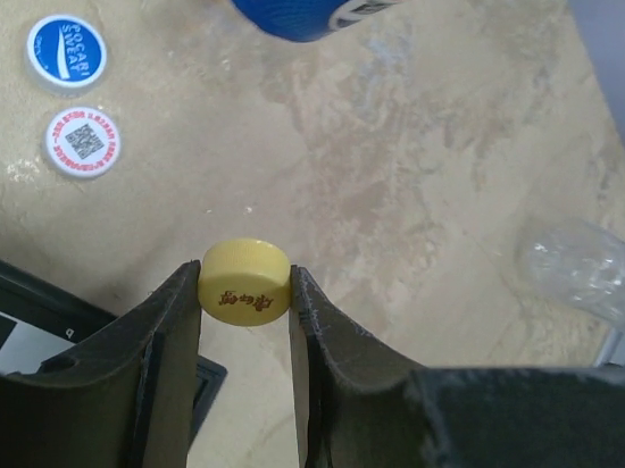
- If the gripper moved left, as seen from its wrist camera, would that carry it toward the bottle at pixel x=573, y=258? Answer in JSON.
- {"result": "no"}
- From the camera's view, if the gripper moved a little leftward, would the space between it and the bottle at pixel x=573, y=258 get smaller or larger? Answer in JSON.
- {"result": "larger"}
- Advising a photographer using on-camera flash on two matching objects: which risks being overexposed, the bottle at pixel x=573, y=258 or the yellow cap at pixel x=244, y=289? Answer in JSON.
- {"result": "the yellow cap"}
- Would the yellow cap at pixel x=244, y=289 lead if the yellow cap at pixel x=244, y=289 and the bottle at pixel x=573, y=258 got reeled in toward the camera together? Answer in JSON.
- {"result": "yes"}
